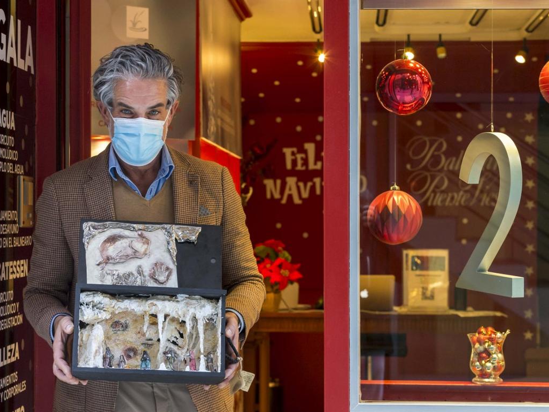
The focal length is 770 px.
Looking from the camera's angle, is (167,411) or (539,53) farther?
(539,53)

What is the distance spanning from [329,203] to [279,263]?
116 inches

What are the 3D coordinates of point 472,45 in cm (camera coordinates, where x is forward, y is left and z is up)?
(278, -71, 57)

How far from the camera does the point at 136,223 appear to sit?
6.86ft

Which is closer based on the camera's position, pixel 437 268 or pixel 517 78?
pixel 517 78

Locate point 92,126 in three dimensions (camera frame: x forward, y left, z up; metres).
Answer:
(4.07, 0.96, 0.42)

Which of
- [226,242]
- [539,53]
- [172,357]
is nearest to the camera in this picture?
[172,357]

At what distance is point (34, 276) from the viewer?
2.29 metres

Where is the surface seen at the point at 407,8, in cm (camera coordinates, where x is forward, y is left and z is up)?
(265, -45, 67)

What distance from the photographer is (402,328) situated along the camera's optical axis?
9.50ft

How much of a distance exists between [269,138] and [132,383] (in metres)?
5.68

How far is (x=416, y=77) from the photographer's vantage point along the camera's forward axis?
2.69m

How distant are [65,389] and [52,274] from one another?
0.35 m

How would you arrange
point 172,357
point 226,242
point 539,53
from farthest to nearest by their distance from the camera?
1. point 539,53
2. point 226,242
3. point 172,357

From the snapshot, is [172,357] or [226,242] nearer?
[172,357]

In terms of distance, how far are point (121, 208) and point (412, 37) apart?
1.22 metres

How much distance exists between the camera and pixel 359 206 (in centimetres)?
255

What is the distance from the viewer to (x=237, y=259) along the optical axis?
2.37m

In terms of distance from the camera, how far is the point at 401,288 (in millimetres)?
3021

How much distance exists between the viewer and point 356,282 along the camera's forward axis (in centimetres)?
254

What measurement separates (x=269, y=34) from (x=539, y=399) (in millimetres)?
5030

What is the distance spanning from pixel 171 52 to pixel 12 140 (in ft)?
5.84

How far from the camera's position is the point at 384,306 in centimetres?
277
